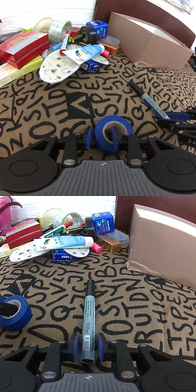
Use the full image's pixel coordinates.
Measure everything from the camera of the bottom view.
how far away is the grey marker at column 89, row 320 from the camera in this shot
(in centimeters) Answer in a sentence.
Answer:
The estimated depth of the grey marker at column 89, row 320 from the camera is 17 cm.
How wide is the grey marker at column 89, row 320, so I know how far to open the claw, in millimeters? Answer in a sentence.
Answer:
From the image, the width of the grey marker at column 89, row 320 is estimated at 16 mm.
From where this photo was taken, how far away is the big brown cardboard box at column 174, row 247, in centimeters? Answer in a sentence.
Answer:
The big brown cardboard box at column 174, row 247 sits 20 cm from the camera.
